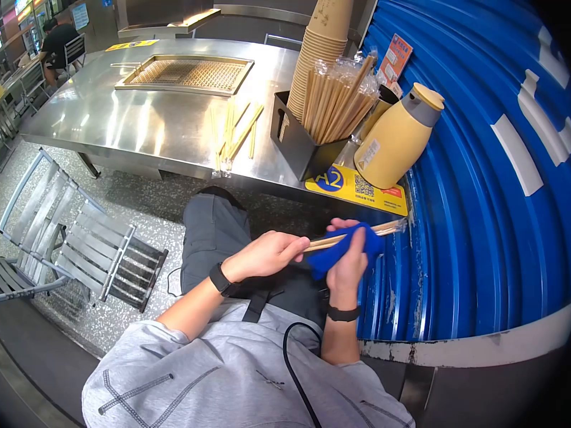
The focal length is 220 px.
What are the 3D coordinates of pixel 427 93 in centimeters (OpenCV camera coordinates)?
(31.4, -24.8, 34.2)

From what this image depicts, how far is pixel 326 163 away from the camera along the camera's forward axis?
0.502 metres

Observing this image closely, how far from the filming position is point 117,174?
3.691 ft

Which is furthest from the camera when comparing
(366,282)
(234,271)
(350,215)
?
(350,215)

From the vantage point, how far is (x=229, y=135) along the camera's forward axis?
0.510 metres

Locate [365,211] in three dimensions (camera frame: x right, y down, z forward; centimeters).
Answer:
(32.9, -0.7, 85.8)

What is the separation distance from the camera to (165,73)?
2.108 feet

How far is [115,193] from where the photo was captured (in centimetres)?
105.9

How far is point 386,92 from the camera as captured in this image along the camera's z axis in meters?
0.514

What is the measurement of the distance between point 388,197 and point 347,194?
0.133m

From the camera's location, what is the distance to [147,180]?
1.162 m

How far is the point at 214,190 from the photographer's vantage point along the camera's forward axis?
2.025ft

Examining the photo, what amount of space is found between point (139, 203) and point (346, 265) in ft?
3.988

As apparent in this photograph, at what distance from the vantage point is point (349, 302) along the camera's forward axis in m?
0.367

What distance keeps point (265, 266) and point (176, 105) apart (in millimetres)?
547

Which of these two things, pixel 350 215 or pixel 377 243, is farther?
pixel 350 215

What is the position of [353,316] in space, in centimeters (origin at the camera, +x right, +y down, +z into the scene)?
(13.6, 19.8, 37.6)

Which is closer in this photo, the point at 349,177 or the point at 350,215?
the point at 349,177

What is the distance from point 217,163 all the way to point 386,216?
57.2 cm

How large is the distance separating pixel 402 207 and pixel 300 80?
426 millimetres

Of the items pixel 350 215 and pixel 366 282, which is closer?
pixel 366 282

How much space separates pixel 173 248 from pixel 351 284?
0.954 metres

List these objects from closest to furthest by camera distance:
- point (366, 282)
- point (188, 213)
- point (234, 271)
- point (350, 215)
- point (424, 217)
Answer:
point (234, 271), point (424, 217), point (188, 213), point (366, 282), point (350, 215)
